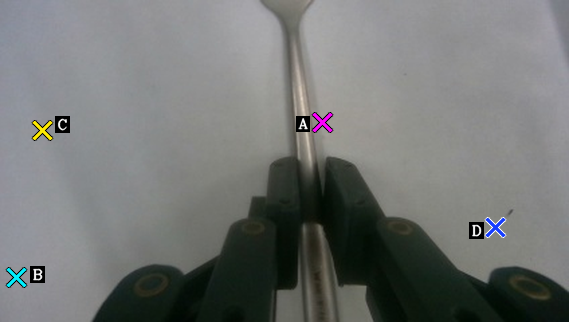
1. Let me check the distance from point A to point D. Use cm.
8 cm
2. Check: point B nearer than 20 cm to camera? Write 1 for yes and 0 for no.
1
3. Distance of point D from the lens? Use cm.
11 cm
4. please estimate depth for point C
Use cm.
11 cm
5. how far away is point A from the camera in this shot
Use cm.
11 cm
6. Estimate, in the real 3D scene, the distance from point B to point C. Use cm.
6 cm
